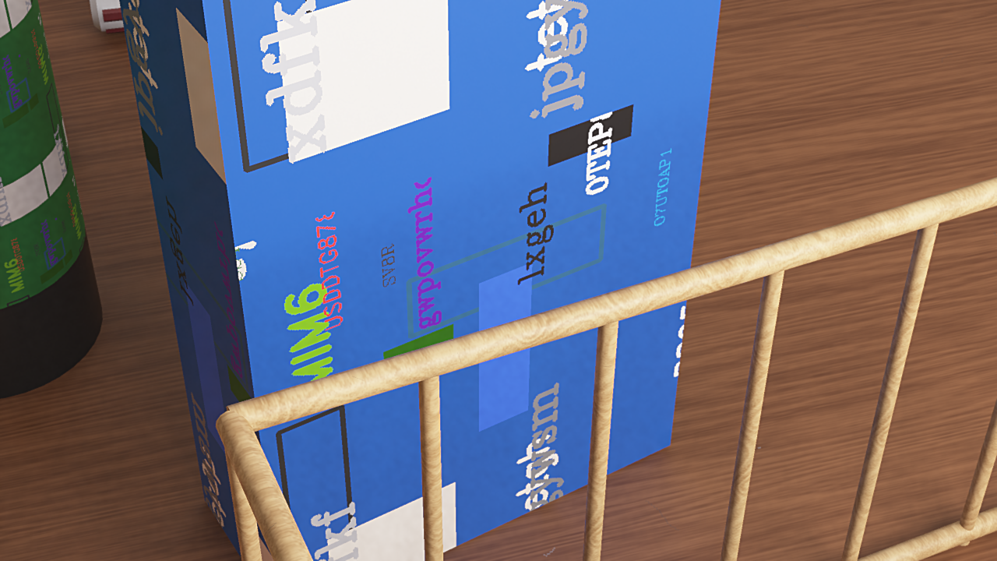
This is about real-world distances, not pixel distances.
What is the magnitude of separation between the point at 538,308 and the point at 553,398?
1.61 inches

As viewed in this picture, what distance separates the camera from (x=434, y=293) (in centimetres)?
42.9

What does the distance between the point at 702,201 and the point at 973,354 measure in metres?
0.128

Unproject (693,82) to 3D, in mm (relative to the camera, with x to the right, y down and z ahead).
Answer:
(54, -55, 437)

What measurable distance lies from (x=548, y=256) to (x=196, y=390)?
0.377ft

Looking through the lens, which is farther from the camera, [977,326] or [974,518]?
[977,326]

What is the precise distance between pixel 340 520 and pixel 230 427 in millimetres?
137

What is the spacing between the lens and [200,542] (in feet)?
1.655

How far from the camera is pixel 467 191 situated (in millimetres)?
413

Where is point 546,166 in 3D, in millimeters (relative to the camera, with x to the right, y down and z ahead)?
(13, -31, 424)

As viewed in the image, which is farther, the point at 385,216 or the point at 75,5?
the point at 75,5

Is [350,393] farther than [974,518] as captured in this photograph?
No

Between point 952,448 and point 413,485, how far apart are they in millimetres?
193

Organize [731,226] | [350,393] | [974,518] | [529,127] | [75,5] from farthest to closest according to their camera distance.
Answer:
[75,5]
[731,226]
[974,518]
[529,127]
[350,393]

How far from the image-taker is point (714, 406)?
55.3 centimetres

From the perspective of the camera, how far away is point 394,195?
1.312ft

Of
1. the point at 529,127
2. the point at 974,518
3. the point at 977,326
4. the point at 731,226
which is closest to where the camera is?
the point at 529,127

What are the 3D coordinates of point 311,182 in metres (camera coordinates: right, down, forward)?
(-0.046, -0.024, 0.382)

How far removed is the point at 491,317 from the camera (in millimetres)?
448

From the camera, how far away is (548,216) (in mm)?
436

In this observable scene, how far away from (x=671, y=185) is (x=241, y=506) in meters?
0.170

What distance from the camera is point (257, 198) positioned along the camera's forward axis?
0.376m

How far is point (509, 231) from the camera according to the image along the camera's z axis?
1.415 ft
